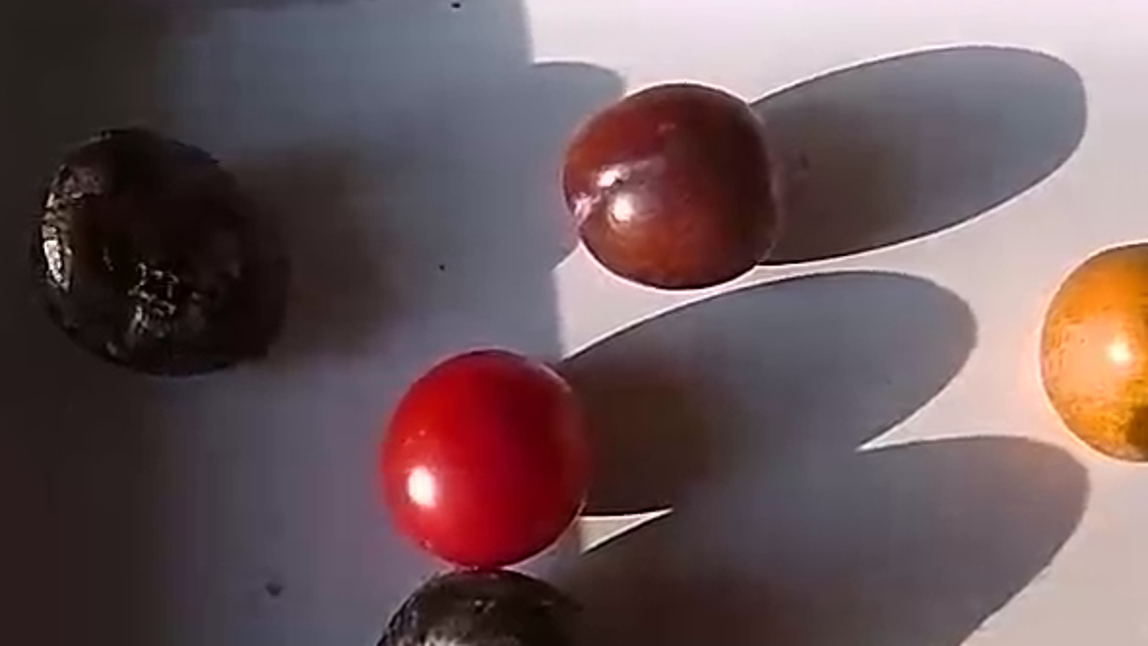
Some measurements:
(1) What should the robot do to move the red tomato located at (479, 454) to where the dark plum located at (668, 181) is? Give the distances along the camera's left/right, up/down and forward/back.
A. right: 3.0 centimeters; up: 4.4 centimeters; forward: 0.8 centimeters B. right: 3.0 centimeters; down: 4.4 centimeters; forward: 0.8 centimeters C. left: 3.0 centimeters; up: 4.4 centimeters; forward: 0.8 centimeters D. left: 3.0 centimeters; down: 4.4 centimeters; forward: 0.8 centimeters
Solution: A
(2) Is the dark plum narrow enough to fit between fingers with a 6 centimeters opening?
A. No B. Yes
Solution: B
(3) Is the width of the red tomato located at (479, 454) larger than 2 centimeters?
A. Yes B. No
Solution: A
